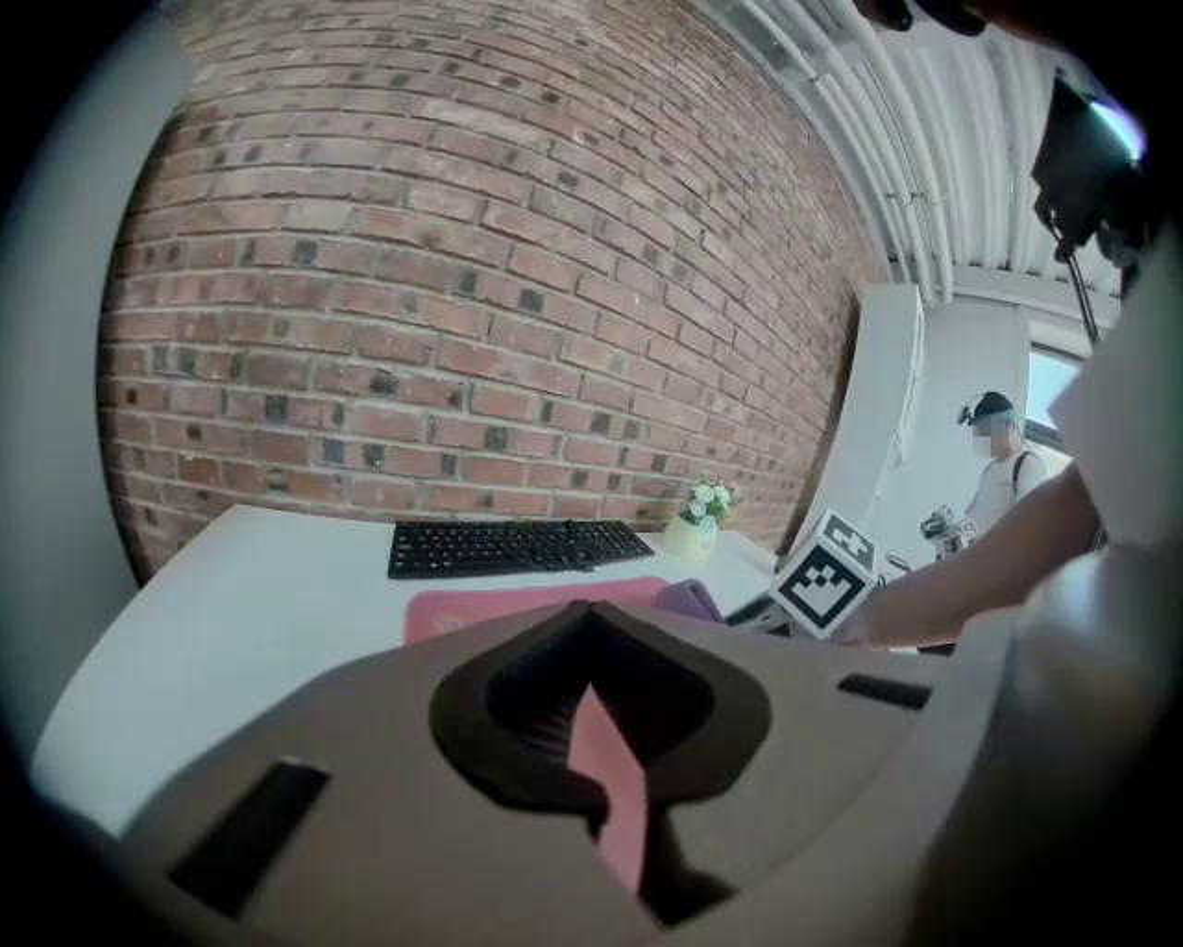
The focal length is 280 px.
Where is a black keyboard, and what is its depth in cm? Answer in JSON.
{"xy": [426, 550], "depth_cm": 34.7}
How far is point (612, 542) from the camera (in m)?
0.511
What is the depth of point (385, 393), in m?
0.357
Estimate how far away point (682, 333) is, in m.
0.558
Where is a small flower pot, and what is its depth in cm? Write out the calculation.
Position in the image: (688, 541)
Edge pixels: (664, 534), (713, 547)
Apparent size = √((713 − 664)² + (547 − 534)²) = 51 px
True size ≈ 11.1 cm
Depth = focal length × true size / apparent size = 280 × 11.1 / 51 = 60.9 cm
